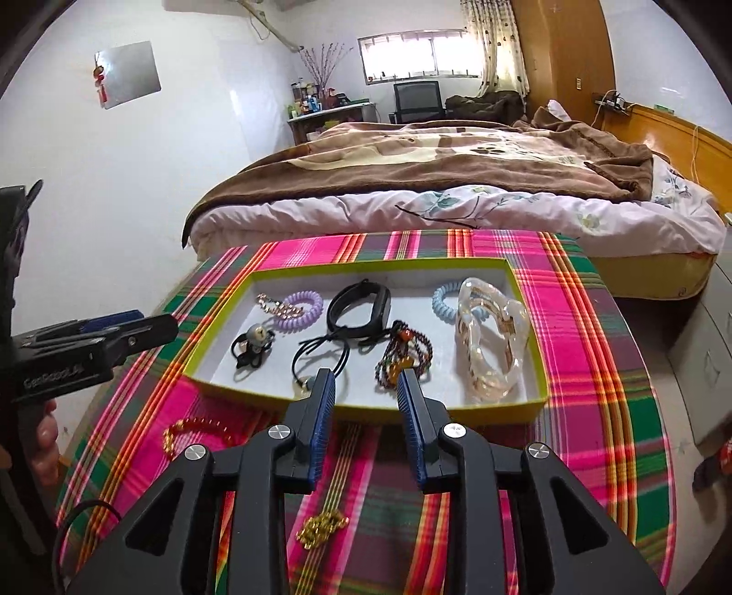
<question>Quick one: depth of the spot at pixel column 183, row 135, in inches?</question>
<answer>46.0 inches</answer>
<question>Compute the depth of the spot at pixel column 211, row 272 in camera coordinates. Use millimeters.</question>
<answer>406 millimeters</answer>
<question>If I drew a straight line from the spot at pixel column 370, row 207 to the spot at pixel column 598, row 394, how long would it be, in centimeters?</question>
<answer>57.8 centimeters</answer>
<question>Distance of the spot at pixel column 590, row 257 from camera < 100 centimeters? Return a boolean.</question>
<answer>true</answer>
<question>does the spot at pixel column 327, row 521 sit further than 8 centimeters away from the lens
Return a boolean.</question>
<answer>true</answer>
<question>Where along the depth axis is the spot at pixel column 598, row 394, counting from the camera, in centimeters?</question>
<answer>15.3 centimeters</answer>
